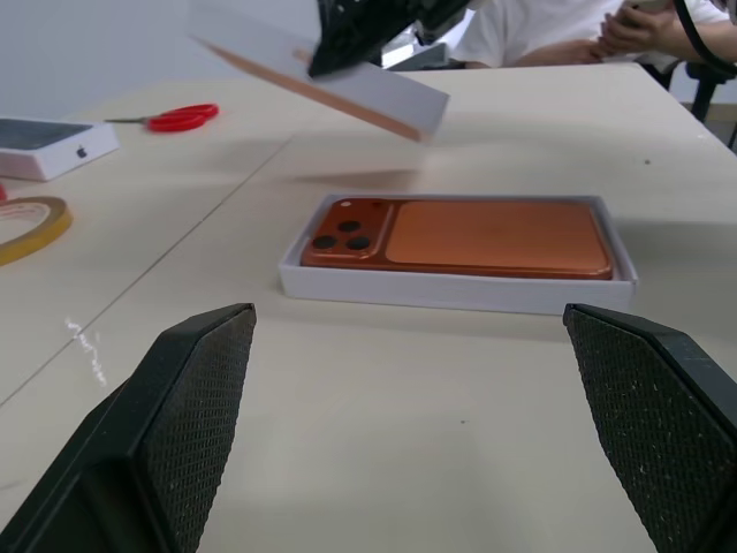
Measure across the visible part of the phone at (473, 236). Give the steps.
Physical size ≈ 15.6 cm
Endpoints: (314, 233), (605, 240)
Apparent size = √((605 - 314)² + (240 - 233)²) = 291 px
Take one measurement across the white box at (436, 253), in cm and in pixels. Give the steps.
Physical size ≈ 17.7 cm
Endpoints: (287, 252), (628, 256)
Apparent size = √((628 - 287)² + (256 - 252)²) = 341 px
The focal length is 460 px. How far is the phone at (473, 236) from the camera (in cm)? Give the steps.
Depth = focal length × physical size / apparent size = 460 × 15.6 / 291 = 24.7 cm
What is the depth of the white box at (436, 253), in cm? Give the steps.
Depth = focal length × physical size / apparent size = 460 × 17.7 / 341 = 23.9 cm
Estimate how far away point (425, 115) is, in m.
0.306
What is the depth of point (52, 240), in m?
0.333
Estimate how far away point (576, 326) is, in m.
0.098
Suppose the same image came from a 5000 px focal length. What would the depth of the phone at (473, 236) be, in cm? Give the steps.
Depth = focal length × physical size / apparent size = 5000 × 15.6 / 291 = 268.0 cm
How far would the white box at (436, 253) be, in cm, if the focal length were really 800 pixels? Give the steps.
Depth = focal length × physical size / apparent size = 800 × 17.7 / 341 = 41.5 cm
